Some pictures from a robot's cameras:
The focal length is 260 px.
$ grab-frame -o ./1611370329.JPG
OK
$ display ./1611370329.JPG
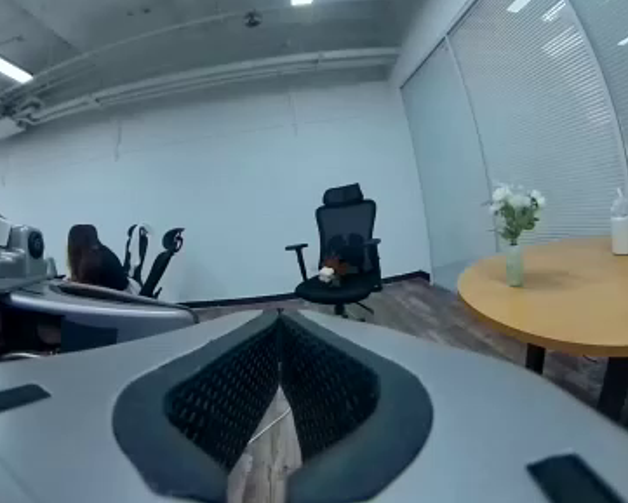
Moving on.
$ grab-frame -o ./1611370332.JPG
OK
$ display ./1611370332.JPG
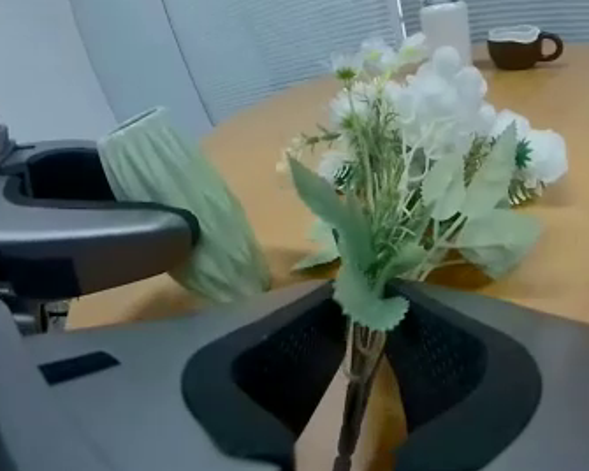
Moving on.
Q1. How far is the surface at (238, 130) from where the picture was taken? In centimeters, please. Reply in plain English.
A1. The surface at (238, 130) has a depth from the camera of 49cm.

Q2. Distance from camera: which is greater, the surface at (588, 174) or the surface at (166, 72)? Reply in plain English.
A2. Checking the surface at (588, 174) against the surface at (166, 72), the farther from the camera turns out to be the surface at (166, 72).

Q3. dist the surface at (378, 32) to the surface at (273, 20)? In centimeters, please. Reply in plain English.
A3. Measured point to point, the surface at (378, 32) and the surface at (273, 20) are 42cm apart.

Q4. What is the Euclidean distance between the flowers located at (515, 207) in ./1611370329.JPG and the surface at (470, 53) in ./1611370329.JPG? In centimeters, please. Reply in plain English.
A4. The vector from the flowers located at (515, 207) in ./1611370329.JPG to the surface at (470, 53) in ./1611370329.JPG has a length of 166cm.

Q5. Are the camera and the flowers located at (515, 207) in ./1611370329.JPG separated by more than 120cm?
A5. No

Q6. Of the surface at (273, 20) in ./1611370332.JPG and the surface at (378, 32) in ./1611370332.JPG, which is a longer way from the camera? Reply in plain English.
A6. When the surface at (273, 20) in ./1611370332.JPG and the surface at (378, 32) in ./1611370332.JPG are compared by camera distance, the farther is the surface at (273, 20) in ./1611370332.JPG.

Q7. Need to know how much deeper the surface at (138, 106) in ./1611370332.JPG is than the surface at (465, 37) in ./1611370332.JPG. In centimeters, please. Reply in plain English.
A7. Compared with the surface at (465, 37) in ./1611370332.JPG, the surface at (138, 106) in ./1611370332.JPG is farther from the lens by 131cm.

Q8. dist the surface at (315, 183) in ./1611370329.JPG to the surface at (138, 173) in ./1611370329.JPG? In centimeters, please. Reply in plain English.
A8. Measured in 3D, the distance from the surface at (315, 183) in ./1611370329.JPG to the surface at (138, 173) in ./1611370329.JPG is 223cm.

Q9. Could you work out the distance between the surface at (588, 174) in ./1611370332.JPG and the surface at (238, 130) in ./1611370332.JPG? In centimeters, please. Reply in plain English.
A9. The segment joining the surface at (588, 174) in ./1611370332.JPG and the surface at (238, 130) in ./1611370332.JPG has a length of 52cm.

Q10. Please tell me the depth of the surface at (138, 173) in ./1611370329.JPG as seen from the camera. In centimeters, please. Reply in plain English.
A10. The z-distance from the camera to the surface at (138, 173) in ./1611370329.JPG is 275cm.

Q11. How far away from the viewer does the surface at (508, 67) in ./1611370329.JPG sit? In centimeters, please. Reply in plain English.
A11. The camera sees the surface at (508, 67) in ./1611370329.JPG at a depth of 123cm.

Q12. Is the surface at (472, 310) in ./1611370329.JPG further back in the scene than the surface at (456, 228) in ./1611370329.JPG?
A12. No

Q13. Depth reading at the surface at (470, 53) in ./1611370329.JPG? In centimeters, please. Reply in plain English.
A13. The distance from the camera to the surface at (470, 53) in ./1611370329.JPG comes out to 149cm.

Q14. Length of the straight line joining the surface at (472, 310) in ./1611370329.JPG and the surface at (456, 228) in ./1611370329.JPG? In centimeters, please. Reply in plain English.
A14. The distance of the surface at (472, 310) in ./1611370329.JPG from the surface at (456, 228) in ./1611370329.JPG is about 192cm.

